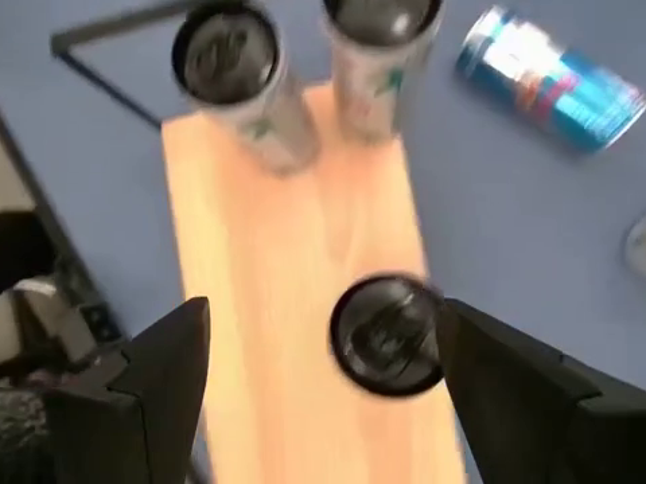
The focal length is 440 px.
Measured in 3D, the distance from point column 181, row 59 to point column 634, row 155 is 360 mm.
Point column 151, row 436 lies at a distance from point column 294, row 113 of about 224 mm.
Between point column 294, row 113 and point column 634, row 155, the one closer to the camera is point column 294, row 113.
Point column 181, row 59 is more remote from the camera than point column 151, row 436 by 152 mm.
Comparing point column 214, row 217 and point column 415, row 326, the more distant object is point column 214, row 217.
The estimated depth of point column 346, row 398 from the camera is 330 mm.
